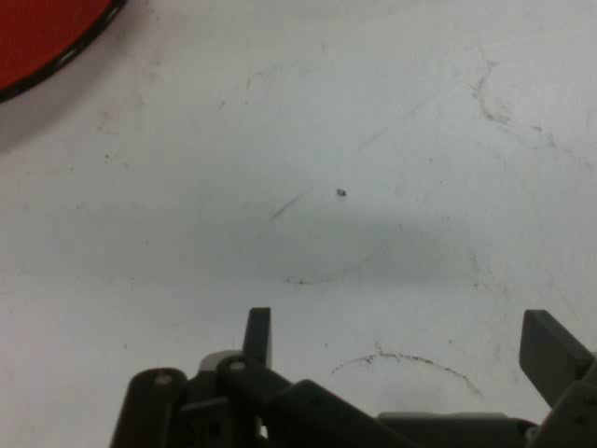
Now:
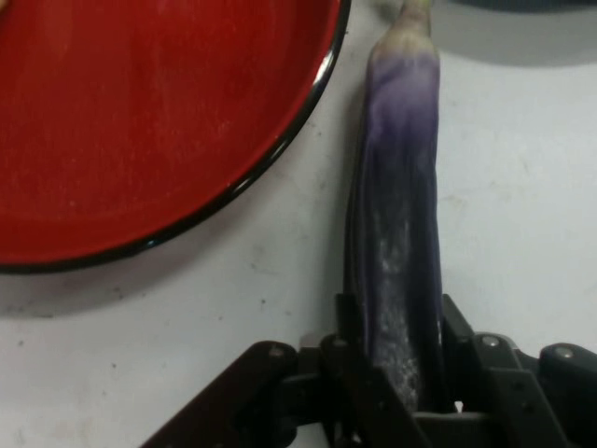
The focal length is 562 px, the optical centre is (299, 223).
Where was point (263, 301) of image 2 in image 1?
[103, 154]
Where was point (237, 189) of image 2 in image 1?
[66, 54]
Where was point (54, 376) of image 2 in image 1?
out of view
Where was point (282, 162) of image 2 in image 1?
[121, 41]
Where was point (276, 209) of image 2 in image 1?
[116, 80]
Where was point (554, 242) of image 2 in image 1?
[338, 106]
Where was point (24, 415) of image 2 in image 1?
out of view
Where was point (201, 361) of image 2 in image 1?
[51, 202]
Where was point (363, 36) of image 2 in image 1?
out of view
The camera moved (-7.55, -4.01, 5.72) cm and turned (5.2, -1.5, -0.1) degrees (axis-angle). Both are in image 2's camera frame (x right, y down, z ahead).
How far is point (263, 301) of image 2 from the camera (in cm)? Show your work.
Match in image 1: (103, 154)
Lens distortion: small
With the camera's turn undone = (103, 154) rotated by (-5.2, 1.5, 0.1) degrees = (121, 205)
Parallax in x = 121 − 263 = -142 px
Pixels from centre = 121 − 299 = -178 px
Depth = (focal length × move right − pixels from centre × move ahead) ÷ parallax = (562 × (-7.55) − (-178) × 5.72) ÷ (-142) = (-4243.1 − (-1018.16)) ÷ (-142) = -3224.94 ÷ (-142) = 22.7 cm
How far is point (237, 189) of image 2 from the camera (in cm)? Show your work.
Match in image 1: (66, 54)
Lens distortion: small
With the camera's turn undone = (66, 54) rotated by (-5.2, 1.5, 0.1) degrees = (88, 109)
Parallax in x = 88 − 237 = -149 px
Pixels from centre = 88 − 299 = -211 px
Depth = (focal length × move right − pixels from centre × move ahead) ÷ parallax = (562 × (-7.55) − (-211) × 5.72) ÷ (-149) = (-4243.1 − (-1206.92)) ÷ (-149) = -3036.18 ÷ (-149) = 20.4 cm
